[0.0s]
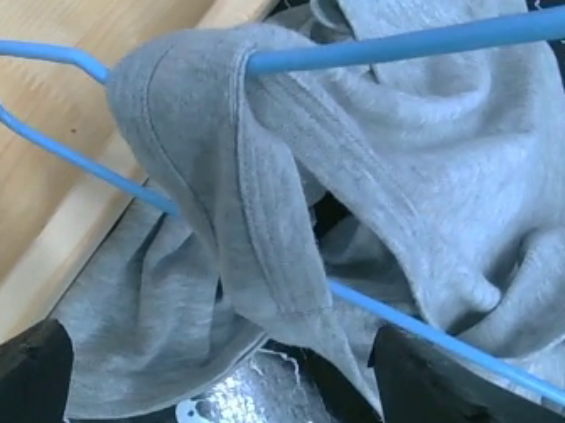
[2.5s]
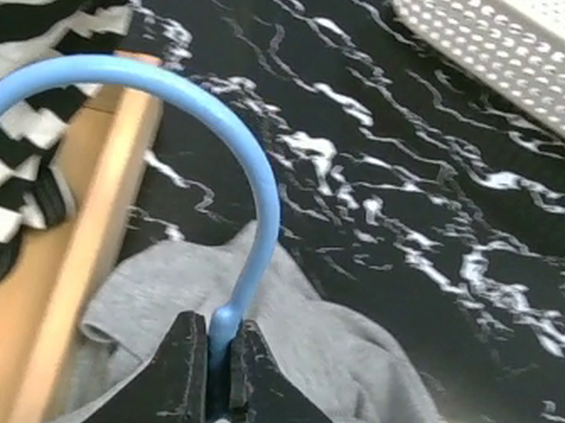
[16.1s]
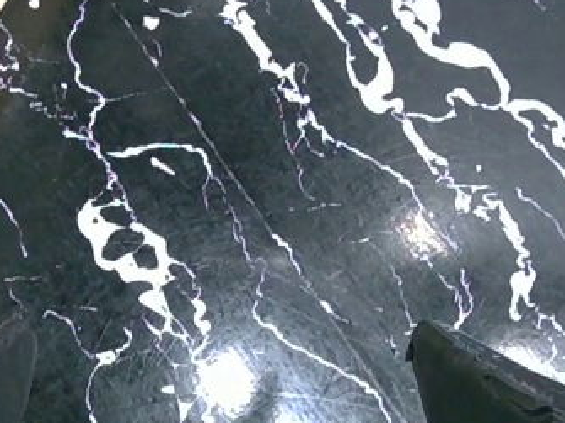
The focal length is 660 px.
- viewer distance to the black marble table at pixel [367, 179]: 27.7 centimeters.
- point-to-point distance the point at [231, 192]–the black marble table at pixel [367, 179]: 5.7 centimeters.
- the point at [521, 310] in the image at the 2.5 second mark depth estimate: 43.5 centimeters.
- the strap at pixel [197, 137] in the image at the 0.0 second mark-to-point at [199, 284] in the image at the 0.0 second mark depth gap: 12.2 centimeters.
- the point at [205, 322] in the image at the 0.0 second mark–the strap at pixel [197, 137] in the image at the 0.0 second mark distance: 13.9 centimeters.
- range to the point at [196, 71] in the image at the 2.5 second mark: 50.7 centimeters.
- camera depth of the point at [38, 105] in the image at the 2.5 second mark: 34.2 centimeters.
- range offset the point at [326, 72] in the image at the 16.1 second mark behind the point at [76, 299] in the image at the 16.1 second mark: 5.0 centimeters.
